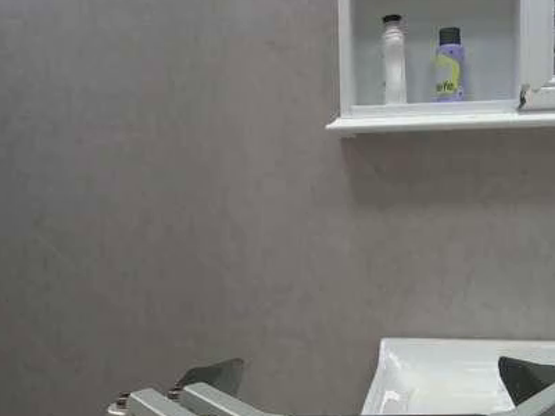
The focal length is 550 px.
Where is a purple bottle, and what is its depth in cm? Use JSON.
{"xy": [450, 52], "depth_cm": 81.0}
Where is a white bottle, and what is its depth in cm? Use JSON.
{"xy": [391, 40], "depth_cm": 82.6}
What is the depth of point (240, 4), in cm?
91.2
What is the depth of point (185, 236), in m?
0.98
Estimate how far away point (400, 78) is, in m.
0.83
